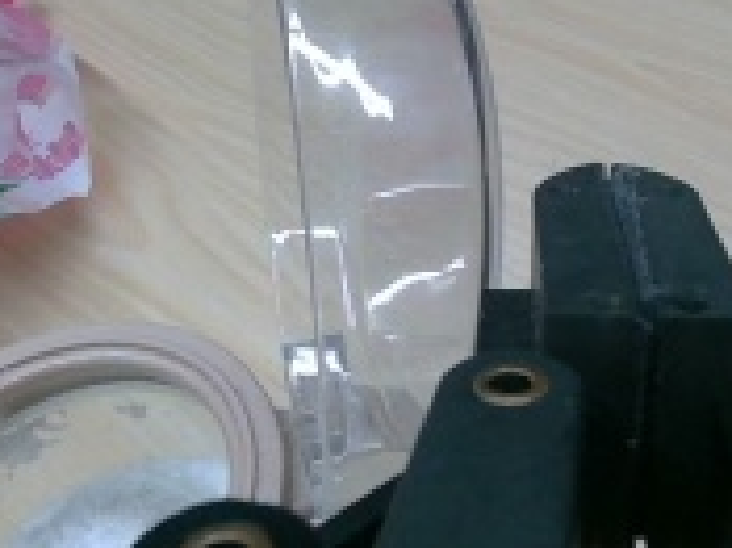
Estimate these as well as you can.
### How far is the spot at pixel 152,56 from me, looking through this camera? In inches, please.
Approx. 16.7 inches.

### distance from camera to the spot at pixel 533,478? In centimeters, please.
Approx. 6.2 centimeters.

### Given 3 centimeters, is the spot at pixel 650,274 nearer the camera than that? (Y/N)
N.

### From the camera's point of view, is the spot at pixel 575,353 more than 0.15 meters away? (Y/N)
N.

